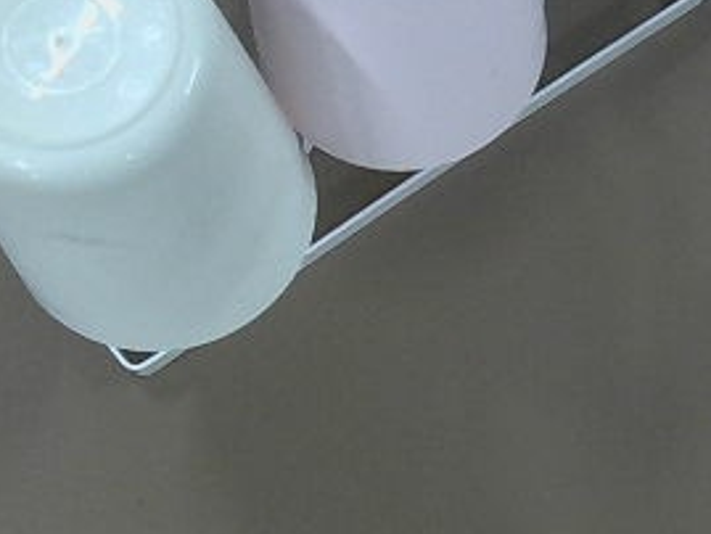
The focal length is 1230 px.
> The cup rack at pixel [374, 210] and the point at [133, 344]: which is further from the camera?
the cup rack at pixel [374, 210]
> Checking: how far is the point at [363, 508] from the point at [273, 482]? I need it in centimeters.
2.9 centimeters
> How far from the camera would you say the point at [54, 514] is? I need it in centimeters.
38.3 centimeters
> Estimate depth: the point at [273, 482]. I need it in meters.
0.383 meters
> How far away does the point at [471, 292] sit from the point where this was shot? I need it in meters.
0.394 meters
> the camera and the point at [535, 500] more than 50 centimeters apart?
nope
